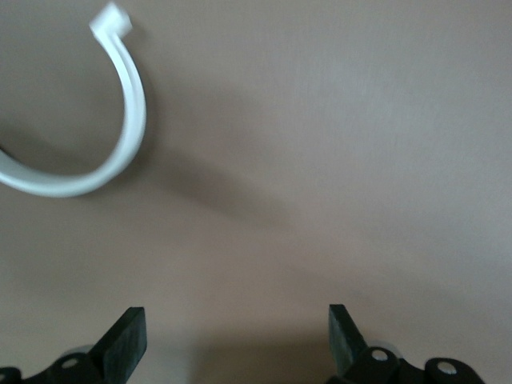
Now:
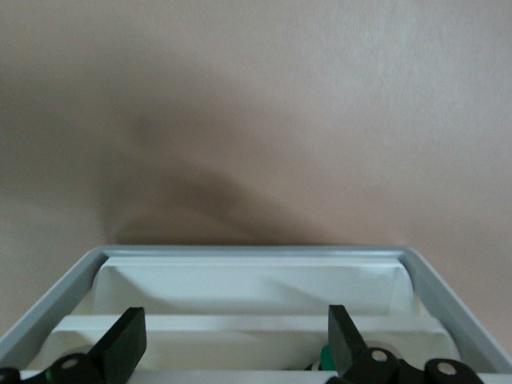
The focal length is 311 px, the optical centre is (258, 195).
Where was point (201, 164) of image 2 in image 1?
[260, 349]
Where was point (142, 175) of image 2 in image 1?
[219, 357]
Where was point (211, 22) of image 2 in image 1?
[272, 274]
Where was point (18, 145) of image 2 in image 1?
hidden
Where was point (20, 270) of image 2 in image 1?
out of view
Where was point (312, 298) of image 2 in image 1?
out of view
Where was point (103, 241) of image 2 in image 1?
out of view
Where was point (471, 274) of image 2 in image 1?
out of view
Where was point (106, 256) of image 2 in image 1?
out of view
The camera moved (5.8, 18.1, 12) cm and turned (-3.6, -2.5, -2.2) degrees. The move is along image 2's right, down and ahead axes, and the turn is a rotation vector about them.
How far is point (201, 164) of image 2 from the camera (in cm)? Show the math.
Match in image 1: (260, 349)
Lens distortion: small
Without the rotation = (260, 349) rotated by (3.6, 2.5, 2.2) degrees = (268, 326)
Shift in y = 326 - 164 = 162 px
Pixels from centre = 326 - 195 = 131 px
Depth = (focal length * move down - pixels from centre * move ahead) / shift = (311 * 18.1 - 131 * 12) / 162 = (5629.1 - 1572) / 162 = 4057.1 / 162 = 25.0 cm
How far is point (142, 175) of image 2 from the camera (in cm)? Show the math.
Match in image 1: (219, 357)
Lens distortion: small
Without the rotation = (219, 357) rotated by (3.6, 2.5, 2.2) degrees = (228, 331)
Shift in y = 331 - 175 = 156 px
Pixels from centre = 331 - 195 = 136 px
Depth = (focal length * move down - pixels from centre * move ahead) / shift = (311 * 18.1 - 136 * 12) / 156 = (5629.1 - 1632) / 156 = 3997.1 / 156 = 25.6 cm
